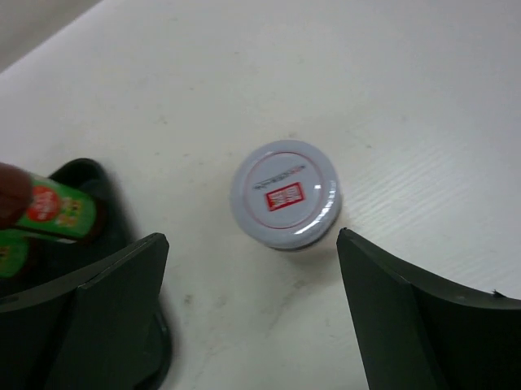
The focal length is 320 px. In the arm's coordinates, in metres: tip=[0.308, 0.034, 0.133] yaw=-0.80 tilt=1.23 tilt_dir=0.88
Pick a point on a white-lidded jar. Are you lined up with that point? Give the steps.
White-lidded jar: pixel (285, 197)
Spot straight below the gripper: (267, 248)
Offset right in the picture ≈ 0.012 m
Offset up in the picture ≈ 0.026 m
Picture right, in the arm's axes = (cos(yaw), sin(yaw)) = (cos(-0.80), sin(-0.80)) = (0.697, -0.717)
Picture up, in the arm's axes = (-sin(yaw), cos(yaw)) = (0.717, 0.697)
Move = offset right × picture right + offset up × picture up = 0.012 × (0.697, -0.717) + 0.026 × (0.717, 0.697) = (0.027, 0.010) m
Goal = tip + move = (0.308, 0.034) + (0.027, 0.010) = (0.335, 0.044) m
Length of the move = √(0.027² + 0.010²) = 0.029 m
Lined up (within 0.02 m)? 0.029 ≥ 0.02, so no
